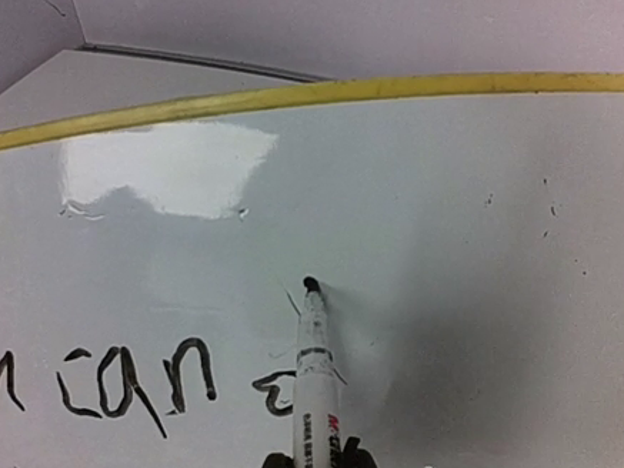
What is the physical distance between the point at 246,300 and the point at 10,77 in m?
0.745

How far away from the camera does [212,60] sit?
2.057 ft

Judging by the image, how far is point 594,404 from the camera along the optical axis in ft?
0.438

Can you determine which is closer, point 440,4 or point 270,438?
point 270,438

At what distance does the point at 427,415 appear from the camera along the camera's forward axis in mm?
136

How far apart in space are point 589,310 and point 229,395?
0.108 metres

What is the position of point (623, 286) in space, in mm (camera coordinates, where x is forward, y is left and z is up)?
(124, -91, -15)

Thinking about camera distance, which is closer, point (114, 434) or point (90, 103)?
point (114, 434)

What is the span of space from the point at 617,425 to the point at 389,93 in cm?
13.1

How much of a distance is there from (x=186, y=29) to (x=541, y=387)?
627 millimetres

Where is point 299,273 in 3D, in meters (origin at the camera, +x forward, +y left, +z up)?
(0.128, 0.003, -0.010)

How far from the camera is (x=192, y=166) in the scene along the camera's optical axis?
0.400 feet

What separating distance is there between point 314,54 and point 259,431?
0.486 m

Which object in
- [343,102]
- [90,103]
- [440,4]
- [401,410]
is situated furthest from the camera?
[90,103]

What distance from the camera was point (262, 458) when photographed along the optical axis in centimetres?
14.3

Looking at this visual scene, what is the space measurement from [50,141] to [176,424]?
0.092 m

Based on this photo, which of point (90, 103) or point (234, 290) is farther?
point (90, 103)

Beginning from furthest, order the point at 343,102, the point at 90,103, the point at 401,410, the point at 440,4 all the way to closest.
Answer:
the point at 90,103, the point at 440,4, the point at 401,410, the point at 343,102

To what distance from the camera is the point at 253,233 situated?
0.412ft

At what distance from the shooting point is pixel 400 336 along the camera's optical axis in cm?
13.1

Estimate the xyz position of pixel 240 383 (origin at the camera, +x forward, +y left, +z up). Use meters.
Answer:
(0.136, 0.021, -0.043)

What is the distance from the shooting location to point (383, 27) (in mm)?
480

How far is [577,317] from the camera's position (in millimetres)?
127
